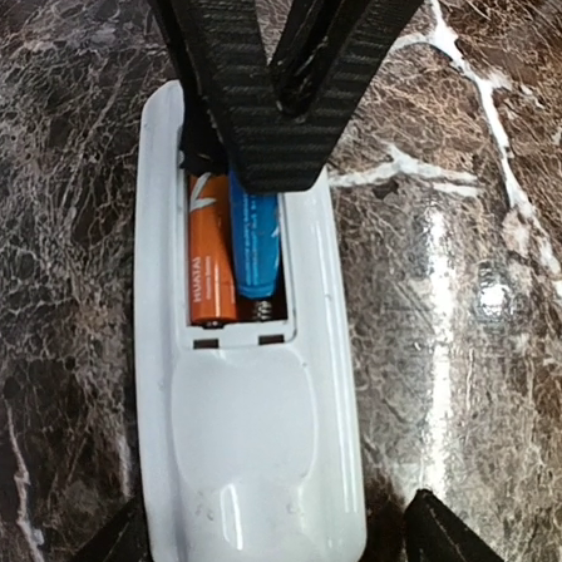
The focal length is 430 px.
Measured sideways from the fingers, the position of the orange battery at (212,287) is 1.6 cm to the left.
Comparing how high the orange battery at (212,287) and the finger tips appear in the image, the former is higher.
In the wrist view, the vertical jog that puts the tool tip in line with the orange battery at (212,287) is 4.9 cm up.
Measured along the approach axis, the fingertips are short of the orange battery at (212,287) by 2.2 cm.
